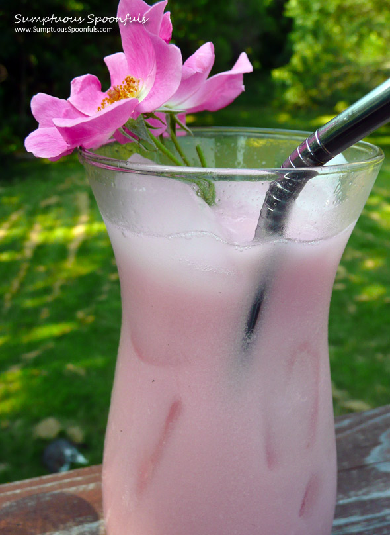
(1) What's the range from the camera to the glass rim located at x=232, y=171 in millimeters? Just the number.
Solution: 215
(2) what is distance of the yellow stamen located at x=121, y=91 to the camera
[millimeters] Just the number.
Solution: 235
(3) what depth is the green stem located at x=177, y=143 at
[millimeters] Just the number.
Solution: 250
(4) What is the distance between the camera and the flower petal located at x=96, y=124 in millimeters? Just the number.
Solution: 221
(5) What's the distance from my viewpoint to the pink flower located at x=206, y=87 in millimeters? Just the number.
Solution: 251
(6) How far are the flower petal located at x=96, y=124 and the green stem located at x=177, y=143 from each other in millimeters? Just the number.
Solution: 35
